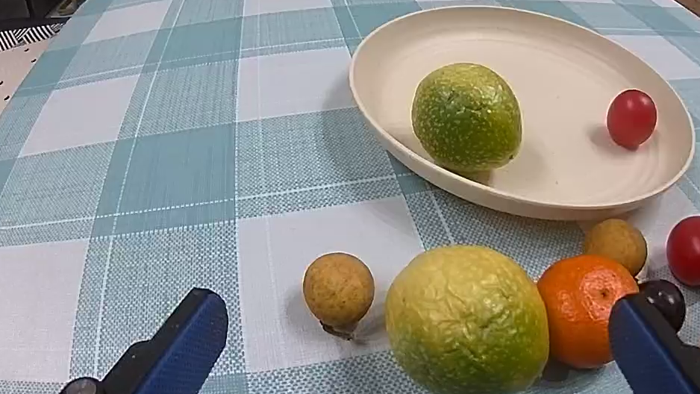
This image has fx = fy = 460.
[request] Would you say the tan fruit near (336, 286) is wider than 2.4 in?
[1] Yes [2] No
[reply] 2
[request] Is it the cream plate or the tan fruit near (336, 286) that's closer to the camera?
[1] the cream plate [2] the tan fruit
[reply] 2
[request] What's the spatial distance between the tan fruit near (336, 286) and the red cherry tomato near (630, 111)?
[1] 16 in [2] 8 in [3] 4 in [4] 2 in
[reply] 2
